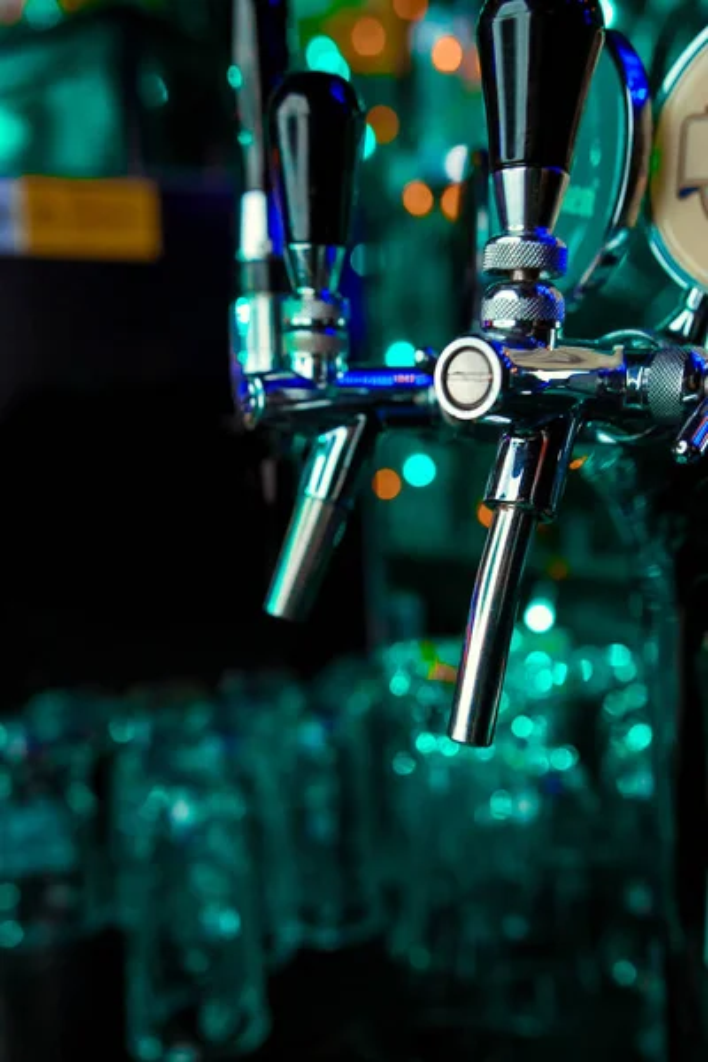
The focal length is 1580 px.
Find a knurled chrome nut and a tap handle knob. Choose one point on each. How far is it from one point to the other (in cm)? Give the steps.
Knurled chrome nut: at (526, 253), depth ≈ 46.8 cm
Tap handle knob: at (315, 156), depth ≈ 52.9 cm
Gap in the image plane ≈ 7.7 cm
Depth gap = 52.9 − 46.8 = 6.1 cm
Total distance = √(gap in the image plane² + depth gap²) = √(7.7² + 6.1²) = 9.8 cm
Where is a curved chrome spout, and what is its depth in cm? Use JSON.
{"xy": [507, 567], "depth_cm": 48.4}
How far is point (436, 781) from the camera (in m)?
0.769
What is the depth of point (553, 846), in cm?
75.5
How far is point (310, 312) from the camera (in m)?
0.542
